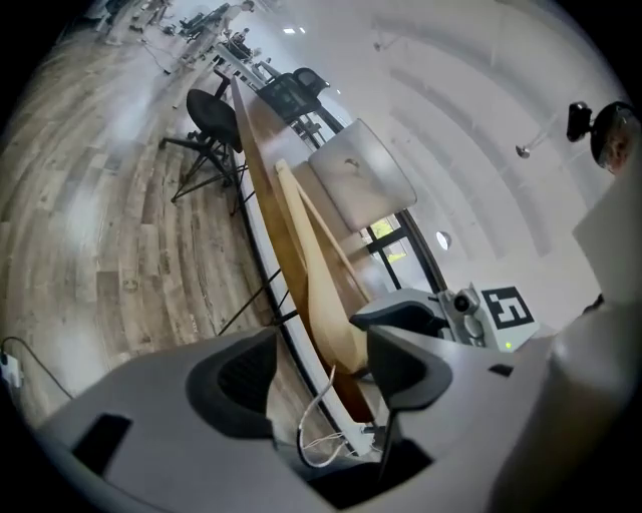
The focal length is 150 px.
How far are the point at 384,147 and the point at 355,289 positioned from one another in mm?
434

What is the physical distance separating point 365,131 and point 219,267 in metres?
0.94

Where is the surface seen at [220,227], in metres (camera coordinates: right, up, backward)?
(-0.673, 0.181, -0.894)

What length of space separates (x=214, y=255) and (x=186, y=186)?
0.55m

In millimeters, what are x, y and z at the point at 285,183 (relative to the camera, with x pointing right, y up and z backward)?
(-48, 97, -192)

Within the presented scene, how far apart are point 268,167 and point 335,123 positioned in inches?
44.80

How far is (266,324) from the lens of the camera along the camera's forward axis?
2.836 ft

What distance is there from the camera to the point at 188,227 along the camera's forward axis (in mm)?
695

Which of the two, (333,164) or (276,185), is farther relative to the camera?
(333,164)

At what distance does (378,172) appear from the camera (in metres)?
0.41

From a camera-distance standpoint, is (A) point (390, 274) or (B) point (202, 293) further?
(A) point (390, 274)

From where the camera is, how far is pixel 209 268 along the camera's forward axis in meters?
0.72

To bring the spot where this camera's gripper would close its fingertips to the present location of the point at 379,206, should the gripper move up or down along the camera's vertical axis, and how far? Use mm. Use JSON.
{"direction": "up", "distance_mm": 202}

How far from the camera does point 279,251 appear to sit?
0.15m

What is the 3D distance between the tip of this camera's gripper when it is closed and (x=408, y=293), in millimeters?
113

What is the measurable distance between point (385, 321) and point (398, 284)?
737 millimetres

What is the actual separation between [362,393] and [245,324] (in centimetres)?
82.2

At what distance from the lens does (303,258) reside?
0.15 metres

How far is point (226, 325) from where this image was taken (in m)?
0.65

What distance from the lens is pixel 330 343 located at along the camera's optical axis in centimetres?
11.8

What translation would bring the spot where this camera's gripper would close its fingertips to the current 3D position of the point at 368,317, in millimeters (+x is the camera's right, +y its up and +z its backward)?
(42, -12, -38)

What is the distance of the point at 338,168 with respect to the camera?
1.496ft

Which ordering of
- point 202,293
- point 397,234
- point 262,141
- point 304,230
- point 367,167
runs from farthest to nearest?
point 397,234 > point 202,293 > point 367,167 > point 262,141 > point 304,230

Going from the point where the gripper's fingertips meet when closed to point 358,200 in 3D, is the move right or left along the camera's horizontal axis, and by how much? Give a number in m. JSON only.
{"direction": "right", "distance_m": 0.111}

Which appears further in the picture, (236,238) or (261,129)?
(236,238)

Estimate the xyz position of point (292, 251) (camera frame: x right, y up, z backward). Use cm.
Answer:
(-2.8, 0.3, -14.7)

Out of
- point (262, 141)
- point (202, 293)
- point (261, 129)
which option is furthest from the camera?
point (202, 293)
